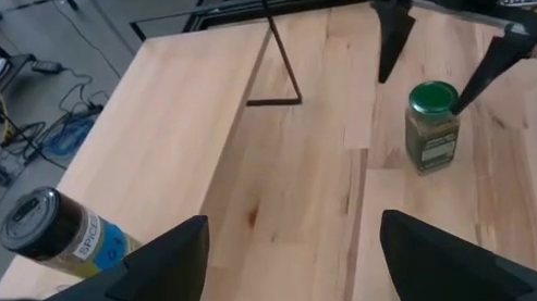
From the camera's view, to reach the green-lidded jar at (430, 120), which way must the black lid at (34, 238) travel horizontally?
right

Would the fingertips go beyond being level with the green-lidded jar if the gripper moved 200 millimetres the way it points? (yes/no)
no

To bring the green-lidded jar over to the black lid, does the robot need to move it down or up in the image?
down

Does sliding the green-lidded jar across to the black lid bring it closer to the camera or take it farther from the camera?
closer

